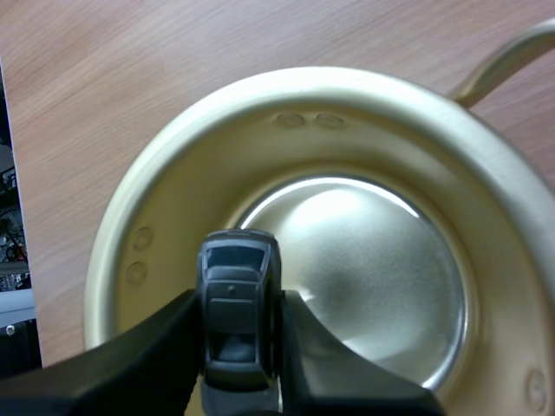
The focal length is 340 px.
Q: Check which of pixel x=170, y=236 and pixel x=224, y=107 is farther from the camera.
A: Pixel x=170, y=236
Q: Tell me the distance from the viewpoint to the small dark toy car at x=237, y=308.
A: 100 mm
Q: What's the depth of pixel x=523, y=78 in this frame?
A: 141 mm
